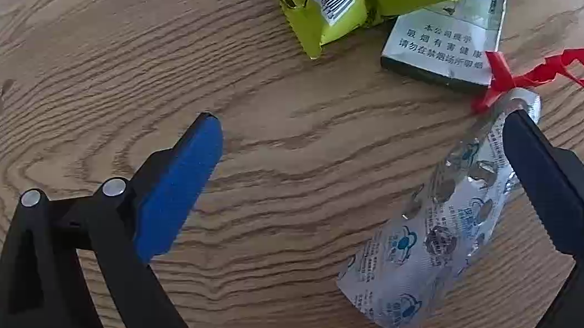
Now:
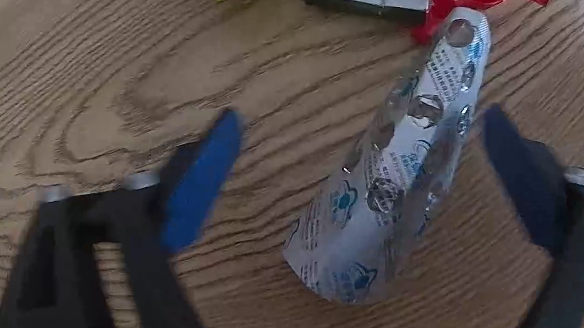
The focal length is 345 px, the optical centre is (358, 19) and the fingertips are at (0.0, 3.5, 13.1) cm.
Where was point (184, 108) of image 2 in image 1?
[259, 146]
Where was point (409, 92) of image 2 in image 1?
[470, 157]
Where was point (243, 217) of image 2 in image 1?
[302, 248]
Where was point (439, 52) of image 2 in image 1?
[499, 126]
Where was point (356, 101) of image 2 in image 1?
[419, 157]
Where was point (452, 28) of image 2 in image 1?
[511, 106]
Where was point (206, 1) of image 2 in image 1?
[287, 50]
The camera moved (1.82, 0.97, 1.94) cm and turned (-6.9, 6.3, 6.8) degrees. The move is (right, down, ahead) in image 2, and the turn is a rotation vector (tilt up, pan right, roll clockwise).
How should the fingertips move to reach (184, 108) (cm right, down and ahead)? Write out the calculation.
Match in image 1: (259, 146)
Lens distortion: too large to triangulate
Depth by eye ≈ 13.4 cm
Right of the camera ≈ -7.6 cm
Down from the camera ≈ 3.9 cm
Offset = (right, down, depth) - fingertips = (-7.6, 3.9, 13.4) - (0.0, 3.5, 13.1) = (-7.6, 0.4, 0.3) cm
Is that point where the fingertips would close? no
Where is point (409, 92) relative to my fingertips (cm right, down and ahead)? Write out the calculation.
Match in image 1: (470, 157)
Lens distortion: too large to triangulate
Depth by eye ≈ 11.5 cm
Right of the camera = (x - centre x) · depth / focal length = (409 - 358) · 11.5 / 345 = 1.7 cm
Down from the camera = (y - centre y) · depth / focal length = (92 - 19) · 11.5 / 345 = 2.4 cm
Offset = (right, down, depth) - fingertips = (1.7, 2.4, 11.5) - (0.0, 3.5, 13.1) = (1.7, -1.1, -1.6) cm
Is that point where the fingertips would close? maybe
